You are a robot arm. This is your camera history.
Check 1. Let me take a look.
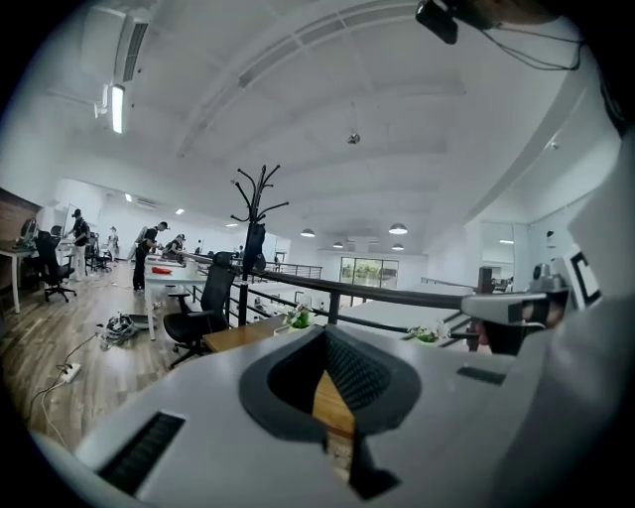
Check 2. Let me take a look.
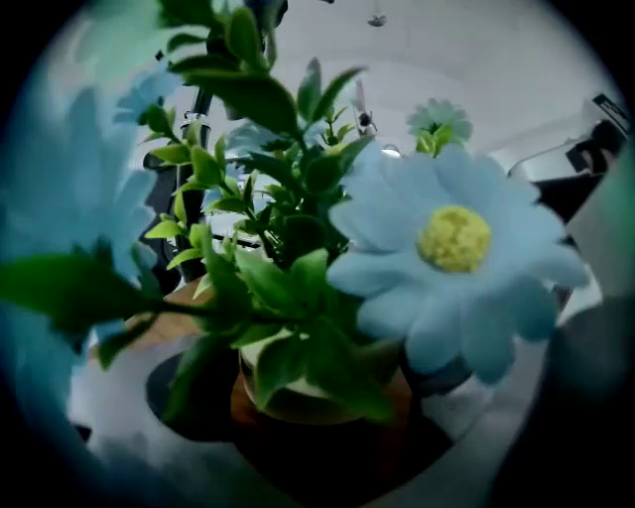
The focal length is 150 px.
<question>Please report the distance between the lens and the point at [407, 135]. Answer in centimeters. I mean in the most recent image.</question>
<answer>297.6 centimeters.</answer>
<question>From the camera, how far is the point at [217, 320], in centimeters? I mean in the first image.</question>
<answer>118.5 centimeters.</answer>
